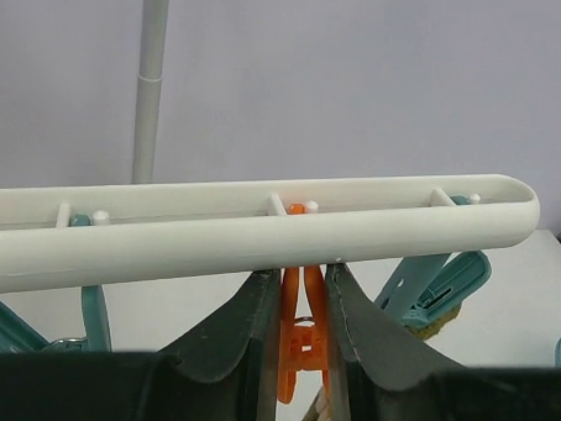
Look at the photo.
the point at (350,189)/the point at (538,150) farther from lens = The point at (538,150).
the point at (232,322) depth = 9.4 centimetres.
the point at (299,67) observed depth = 57.3 centimetres.
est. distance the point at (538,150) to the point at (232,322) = 79.9 centimetres.
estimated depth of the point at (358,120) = 64.7 centimetres.
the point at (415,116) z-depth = 66.1 centimetres.
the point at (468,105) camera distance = 66.7 centimetres.
